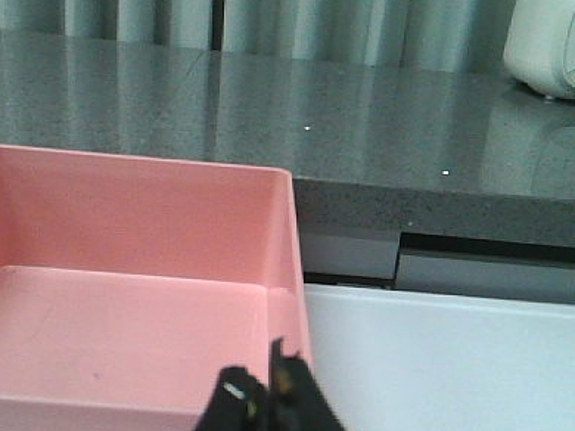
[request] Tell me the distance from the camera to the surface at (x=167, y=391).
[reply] About 44.3 centimeters.
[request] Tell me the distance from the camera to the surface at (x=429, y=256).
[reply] About 61.6 centimeters.
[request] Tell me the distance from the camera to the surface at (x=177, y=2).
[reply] About 114.2 centimeters.
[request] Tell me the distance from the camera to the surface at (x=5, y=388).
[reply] About 42.8 centimeters.
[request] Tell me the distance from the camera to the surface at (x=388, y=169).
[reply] About 62.7 centimeters.
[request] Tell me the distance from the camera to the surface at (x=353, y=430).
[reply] About 43.5 centimeters.
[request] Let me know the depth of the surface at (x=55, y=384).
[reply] About 43.8 centimeters.
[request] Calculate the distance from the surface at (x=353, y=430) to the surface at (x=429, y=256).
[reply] About 21.9 centimeters.
